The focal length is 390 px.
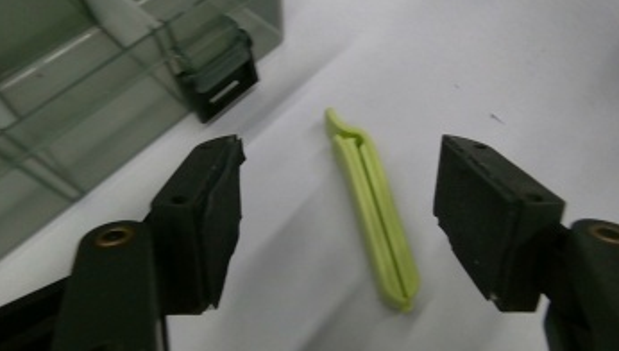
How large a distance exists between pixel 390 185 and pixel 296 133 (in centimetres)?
3.8

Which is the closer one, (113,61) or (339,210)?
(113,61)

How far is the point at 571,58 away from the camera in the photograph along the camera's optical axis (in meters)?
0.155

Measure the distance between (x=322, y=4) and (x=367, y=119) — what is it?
62 millimetres

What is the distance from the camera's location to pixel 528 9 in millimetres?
166

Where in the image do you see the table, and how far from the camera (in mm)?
[564,49], 157 mm

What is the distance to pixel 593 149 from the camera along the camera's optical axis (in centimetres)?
13.7

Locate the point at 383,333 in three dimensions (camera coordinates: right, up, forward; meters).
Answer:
(0.021, -0.045, 0.112)

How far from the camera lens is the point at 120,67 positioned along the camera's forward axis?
104 mm

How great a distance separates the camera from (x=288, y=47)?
158 millimetres

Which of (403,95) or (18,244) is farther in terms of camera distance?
(403,95)

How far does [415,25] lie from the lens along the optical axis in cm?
16.2

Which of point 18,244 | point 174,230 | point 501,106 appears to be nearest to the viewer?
point 174,230

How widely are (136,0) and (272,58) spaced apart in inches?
2.71

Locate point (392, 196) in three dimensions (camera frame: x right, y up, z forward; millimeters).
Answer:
(28, -7, 130)

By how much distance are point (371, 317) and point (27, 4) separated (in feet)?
0.554

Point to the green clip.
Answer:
[374,214]

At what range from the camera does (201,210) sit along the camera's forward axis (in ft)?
0.225

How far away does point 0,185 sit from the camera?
102mm
